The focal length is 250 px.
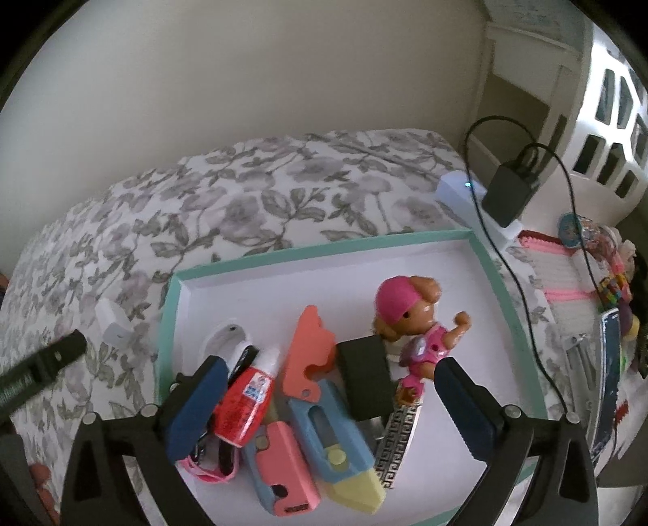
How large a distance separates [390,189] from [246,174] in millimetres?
200

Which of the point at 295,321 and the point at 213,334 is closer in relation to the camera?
the point at 213,334

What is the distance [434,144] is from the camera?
1.180 ft

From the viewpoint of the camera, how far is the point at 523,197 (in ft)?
0.58

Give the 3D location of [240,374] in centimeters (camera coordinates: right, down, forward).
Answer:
(-5.8, 5.9, 15.0)

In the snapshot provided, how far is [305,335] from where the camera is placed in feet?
0.57

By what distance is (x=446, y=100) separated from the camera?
1.154ft

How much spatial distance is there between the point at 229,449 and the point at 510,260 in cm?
32.7

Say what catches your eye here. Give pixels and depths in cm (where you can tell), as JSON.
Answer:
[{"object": "phone", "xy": [608, 376]}, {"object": "black charger", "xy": [506, 194], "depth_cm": 19.3}, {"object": "red glue bottle", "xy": [247, 397], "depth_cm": 13.8}, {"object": "black box", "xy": [367, 376], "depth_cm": 14.0}]

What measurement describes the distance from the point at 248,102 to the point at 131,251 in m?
0.32

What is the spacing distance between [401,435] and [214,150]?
0.48 m

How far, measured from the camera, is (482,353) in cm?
18.0

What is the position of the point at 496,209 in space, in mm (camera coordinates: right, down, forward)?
(181, -82, 216)

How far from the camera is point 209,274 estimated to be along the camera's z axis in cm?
20.8

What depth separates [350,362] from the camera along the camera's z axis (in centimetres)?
14.3

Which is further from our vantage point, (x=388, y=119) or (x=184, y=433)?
(x=388, y=119)

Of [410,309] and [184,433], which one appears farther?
[410,309]

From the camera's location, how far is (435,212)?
26.9 centimetres
